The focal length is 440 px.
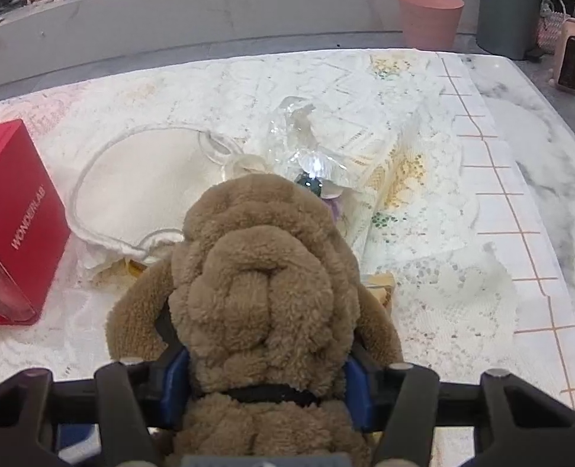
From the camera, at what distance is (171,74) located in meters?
0.56

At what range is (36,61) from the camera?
5.313 ft

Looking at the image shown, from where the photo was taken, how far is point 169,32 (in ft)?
5.20

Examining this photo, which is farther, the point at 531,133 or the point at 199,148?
the point at 531,133

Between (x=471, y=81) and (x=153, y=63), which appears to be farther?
(x=153, y=63)

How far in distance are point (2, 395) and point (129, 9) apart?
5.850 feet

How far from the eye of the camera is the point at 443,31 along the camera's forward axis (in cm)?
123.4

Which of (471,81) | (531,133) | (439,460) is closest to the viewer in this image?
(439,460)

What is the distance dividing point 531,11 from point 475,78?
3.768 feet

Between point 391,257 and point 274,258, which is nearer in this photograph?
point 274,258

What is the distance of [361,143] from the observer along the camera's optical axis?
413mm

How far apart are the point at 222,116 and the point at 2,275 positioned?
290mm

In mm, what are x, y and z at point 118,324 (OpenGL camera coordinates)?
(-56, -30, -139)

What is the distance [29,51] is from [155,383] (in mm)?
2016

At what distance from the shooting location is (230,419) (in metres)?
0.10

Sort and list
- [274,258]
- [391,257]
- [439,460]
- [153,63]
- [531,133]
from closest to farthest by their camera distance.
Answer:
[274,258]
[439,460]
[391,257]
[531,133]
[153,63]

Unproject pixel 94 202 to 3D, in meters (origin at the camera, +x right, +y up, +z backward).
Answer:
(-0.138, 0.023, -0.299)

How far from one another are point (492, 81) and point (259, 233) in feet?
1.68

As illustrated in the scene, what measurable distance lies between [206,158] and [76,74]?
5.332 ft

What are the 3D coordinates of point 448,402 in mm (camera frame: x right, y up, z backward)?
(35, -36, -86)

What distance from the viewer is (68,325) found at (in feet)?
0.96

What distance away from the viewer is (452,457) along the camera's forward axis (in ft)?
0.70

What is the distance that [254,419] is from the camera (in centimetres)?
9.8
